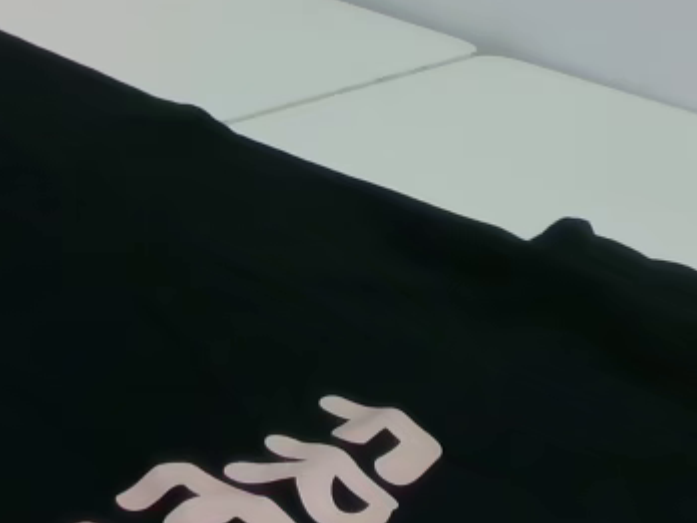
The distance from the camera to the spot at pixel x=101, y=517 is 12.7 inches.
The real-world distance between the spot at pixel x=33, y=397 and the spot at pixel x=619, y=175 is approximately 15.8 inches.
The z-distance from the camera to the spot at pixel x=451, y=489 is 14.4 inches.
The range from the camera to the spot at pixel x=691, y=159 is 28.5 inches.
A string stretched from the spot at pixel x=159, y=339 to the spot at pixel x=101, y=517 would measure 3.8 inches.
